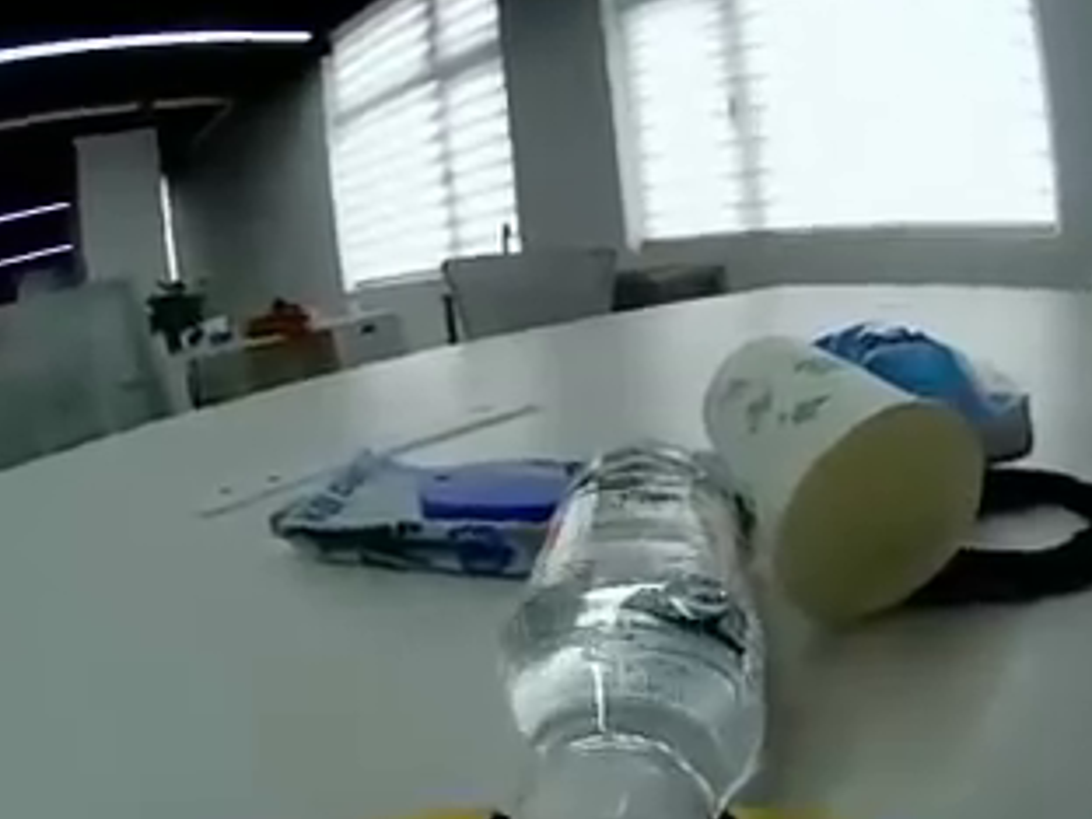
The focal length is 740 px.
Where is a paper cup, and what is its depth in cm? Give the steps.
Pixel: (859, 474)
Edges: (782, 586), (877, 379)
Size in the image = sqrt((877 - 782)**2 + (586 - 379)**2) = 228 px
True size ~ 6.4 cm
Depth = focal length * true size / size in the image = 740 * 6.4 / 228 = 20.8 cm
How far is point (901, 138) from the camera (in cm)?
223.9
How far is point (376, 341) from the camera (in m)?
3.47
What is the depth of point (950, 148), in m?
2.14
